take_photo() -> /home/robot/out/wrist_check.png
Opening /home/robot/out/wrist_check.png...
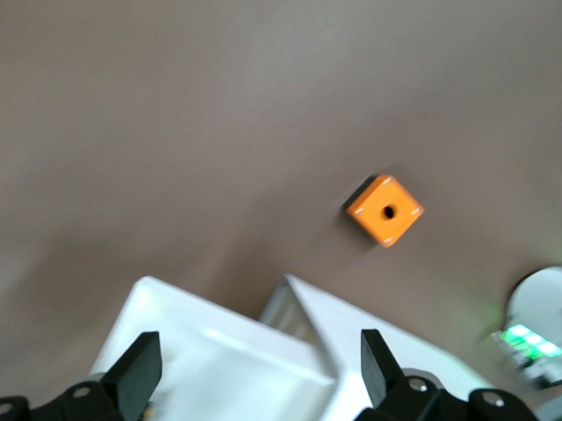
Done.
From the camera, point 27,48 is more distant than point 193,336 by 5.2 inches.
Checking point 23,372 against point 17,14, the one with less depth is point 17,14.
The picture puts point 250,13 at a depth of 18.8 inches.
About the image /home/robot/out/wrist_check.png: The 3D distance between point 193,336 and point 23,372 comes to 15.4 inches.
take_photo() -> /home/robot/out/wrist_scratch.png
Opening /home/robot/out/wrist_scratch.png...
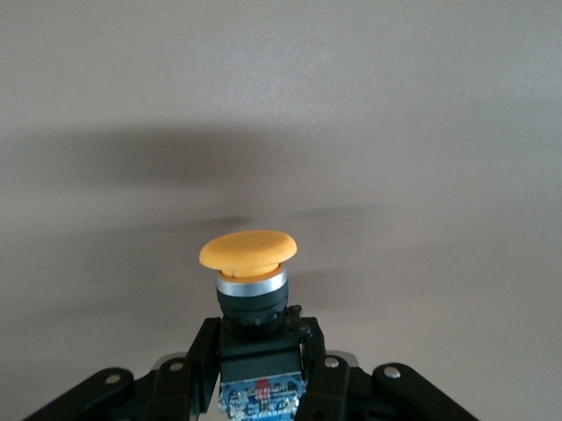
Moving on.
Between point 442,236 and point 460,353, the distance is 3.6 inches.
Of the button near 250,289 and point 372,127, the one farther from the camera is point 372,127.
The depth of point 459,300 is 8.9 inches.
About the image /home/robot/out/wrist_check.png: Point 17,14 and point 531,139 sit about 31.0 inches from each other.
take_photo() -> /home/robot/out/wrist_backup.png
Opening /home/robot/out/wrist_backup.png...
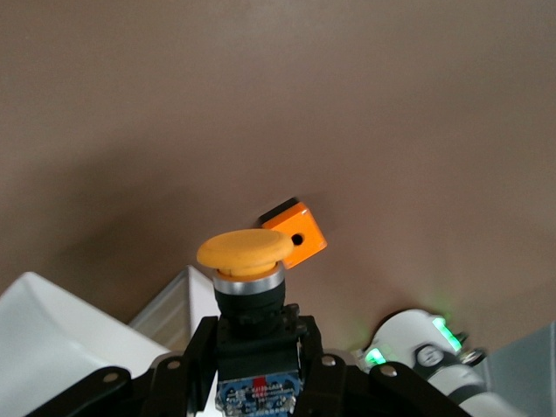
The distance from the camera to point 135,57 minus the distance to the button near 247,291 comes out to 12.6 inches.
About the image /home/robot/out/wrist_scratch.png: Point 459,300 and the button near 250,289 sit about 6.5 inches from each other.
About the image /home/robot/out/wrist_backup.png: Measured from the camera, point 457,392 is 21.1 inches away.
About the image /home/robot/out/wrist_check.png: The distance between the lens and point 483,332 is 24.4 inches.
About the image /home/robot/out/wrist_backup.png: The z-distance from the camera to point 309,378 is 4.2 inches.
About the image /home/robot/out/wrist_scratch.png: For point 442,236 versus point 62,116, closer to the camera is point 62,116.
